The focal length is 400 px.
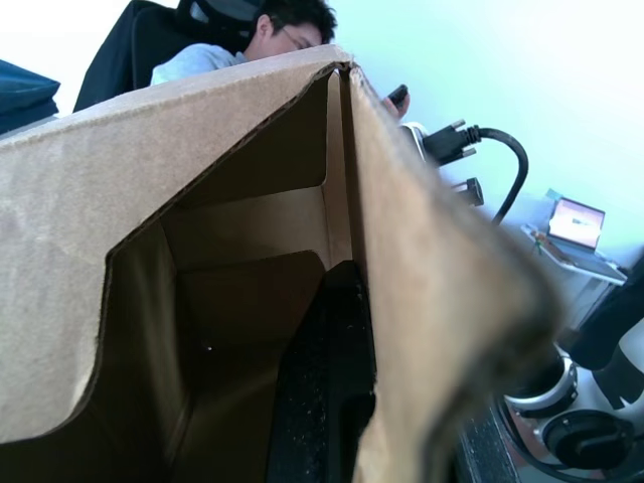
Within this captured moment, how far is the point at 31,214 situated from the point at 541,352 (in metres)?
0.062

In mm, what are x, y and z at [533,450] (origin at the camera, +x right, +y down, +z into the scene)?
(175, 176, 322)

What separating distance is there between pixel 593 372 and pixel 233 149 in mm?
393

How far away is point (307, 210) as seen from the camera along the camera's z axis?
0.140 m

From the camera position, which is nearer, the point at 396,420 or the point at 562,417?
the point at 396,420

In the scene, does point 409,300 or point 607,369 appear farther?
point 607,369

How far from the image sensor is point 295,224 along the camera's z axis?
14.5 cm

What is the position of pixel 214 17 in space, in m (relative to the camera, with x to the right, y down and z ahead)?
(-0.259, -0.532, 0.955)

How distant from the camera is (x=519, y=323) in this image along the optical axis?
0.037 m

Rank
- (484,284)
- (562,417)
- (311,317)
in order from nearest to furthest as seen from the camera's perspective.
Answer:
1. (484,284)
2. (311,317)
3. (562,417)

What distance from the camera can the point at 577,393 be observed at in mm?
310

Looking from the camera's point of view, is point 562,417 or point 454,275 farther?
point 562,417

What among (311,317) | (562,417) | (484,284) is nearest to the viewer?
(484,284)

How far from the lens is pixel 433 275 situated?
0.147 feet

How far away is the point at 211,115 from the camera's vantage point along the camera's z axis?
0.052 meters

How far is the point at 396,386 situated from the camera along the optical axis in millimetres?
51

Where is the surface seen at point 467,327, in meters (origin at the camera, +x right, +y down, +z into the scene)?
(0.014, 0.009, 0.039)

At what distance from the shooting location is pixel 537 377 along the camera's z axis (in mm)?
313

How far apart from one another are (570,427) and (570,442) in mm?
11

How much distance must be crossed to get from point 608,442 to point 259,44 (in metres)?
0.910

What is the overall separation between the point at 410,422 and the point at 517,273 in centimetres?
2.2

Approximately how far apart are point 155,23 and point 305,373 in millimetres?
1057

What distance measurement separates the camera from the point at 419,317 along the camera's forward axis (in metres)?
0.046
